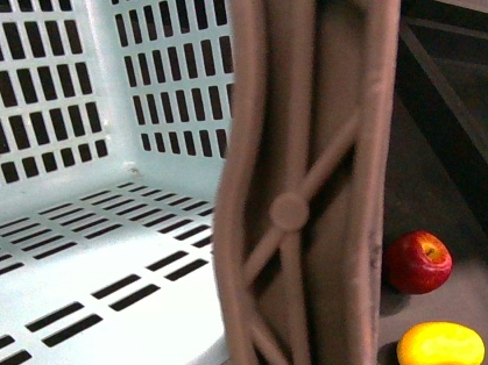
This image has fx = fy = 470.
the red apple est. width = 8.4 cm.
distance from camera to the mango = 51.7 cm.
sensor-to-red apple distance = 56.6 cm.
